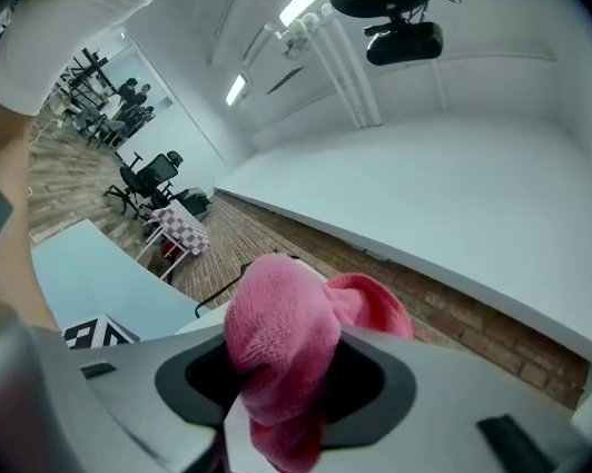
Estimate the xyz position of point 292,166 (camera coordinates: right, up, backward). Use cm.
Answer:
(-3.8, 74.3, -169.4)

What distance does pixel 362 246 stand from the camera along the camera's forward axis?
2.322 ft

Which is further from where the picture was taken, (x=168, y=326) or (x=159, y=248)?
(x=159, y=248)

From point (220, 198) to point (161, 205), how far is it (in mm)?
1074

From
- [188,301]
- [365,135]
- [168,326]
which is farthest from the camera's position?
[365,135]

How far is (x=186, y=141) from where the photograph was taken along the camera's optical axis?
3.157 metres

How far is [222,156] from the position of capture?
370.8cm

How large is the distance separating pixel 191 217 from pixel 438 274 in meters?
2.412

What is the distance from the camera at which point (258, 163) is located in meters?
2.782

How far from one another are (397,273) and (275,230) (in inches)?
34.36

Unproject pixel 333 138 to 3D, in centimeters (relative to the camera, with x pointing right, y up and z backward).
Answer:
(42.7, 110.3, -171.7)

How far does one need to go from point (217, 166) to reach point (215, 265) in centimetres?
333.1

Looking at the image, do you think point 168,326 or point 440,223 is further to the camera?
point 440,223

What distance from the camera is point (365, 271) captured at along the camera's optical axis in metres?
0.680

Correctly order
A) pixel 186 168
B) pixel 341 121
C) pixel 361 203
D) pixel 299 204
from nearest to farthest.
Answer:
pixel 361 203 → pixel 299 204 → pixel 341 121 → pixel 186 168

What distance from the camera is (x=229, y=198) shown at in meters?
2.637

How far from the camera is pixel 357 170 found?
3.262 feet

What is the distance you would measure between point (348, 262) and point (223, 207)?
2.291m

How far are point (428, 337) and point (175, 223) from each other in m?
1.937

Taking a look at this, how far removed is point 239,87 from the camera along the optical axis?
7.381ft

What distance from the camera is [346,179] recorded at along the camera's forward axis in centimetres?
98.4

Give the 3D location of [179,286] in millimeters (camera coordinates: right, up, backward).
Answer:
(-1175, -512, -1448)

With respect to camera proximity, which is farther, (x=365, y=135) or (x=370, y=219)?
(x=365, y=135)
